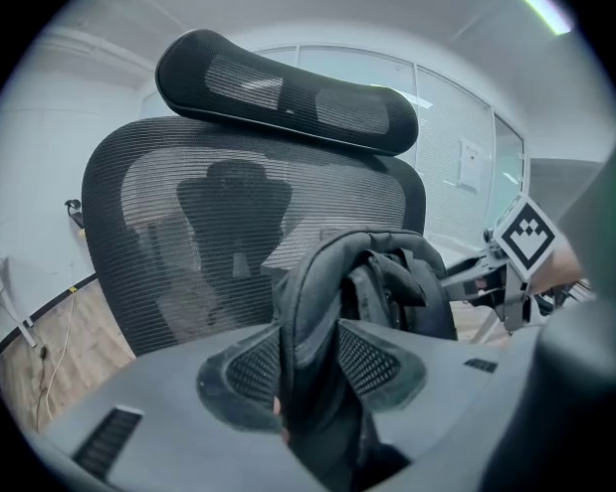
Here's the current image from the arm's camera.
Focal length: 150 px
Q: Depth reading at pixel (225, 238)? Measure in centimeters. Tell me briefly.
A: Roughly 13.8 centimeters.
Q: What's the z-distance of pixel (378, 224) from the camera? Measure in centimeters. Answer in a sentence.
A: The depth is 23.8 centimeters.
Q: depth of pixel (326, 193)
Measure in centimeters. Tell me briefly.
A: Close to 18.7 centimeters.
